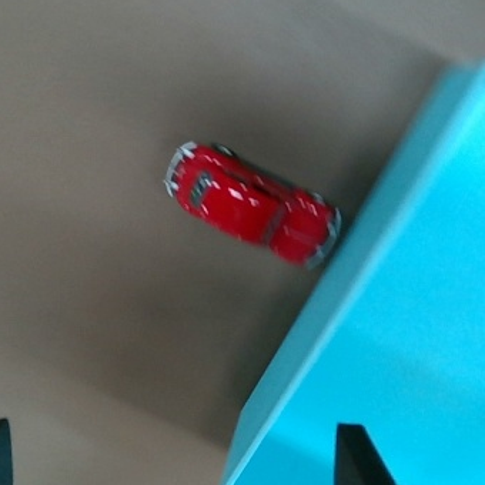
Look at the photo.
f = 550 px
Going by the picture alone, is the blue box seen at <482, 325> up or down from the glossy red car seen at <250, 204>? One word.
Answer:
down
In the picture, would the glossy red car seen at <250, 204> be moved right or left to get to the blue box seen at <482, 325>?
Answer:
right
